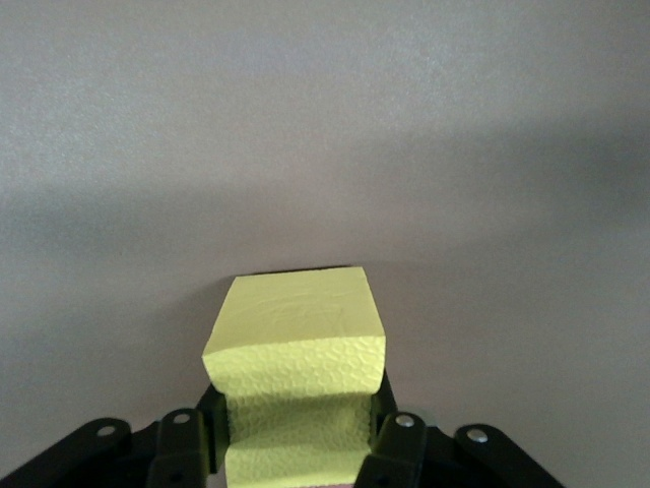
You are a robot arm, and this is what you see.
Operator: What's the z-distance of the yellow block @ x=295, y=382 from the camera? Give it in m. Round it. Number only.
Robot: 0.13
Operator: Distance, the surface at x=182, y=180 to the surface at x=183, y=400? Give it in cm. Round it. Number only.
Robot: 11
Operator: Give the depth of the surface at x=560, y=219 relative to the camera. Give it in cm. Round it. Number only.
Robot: 19
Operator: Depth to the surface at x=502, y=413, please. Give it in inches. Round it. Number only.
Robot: 9
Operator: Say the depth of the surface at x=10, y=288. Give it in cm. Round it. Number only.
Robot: 18
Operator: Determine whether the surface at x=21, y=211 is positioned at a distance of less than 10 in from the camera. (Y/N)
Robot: Y
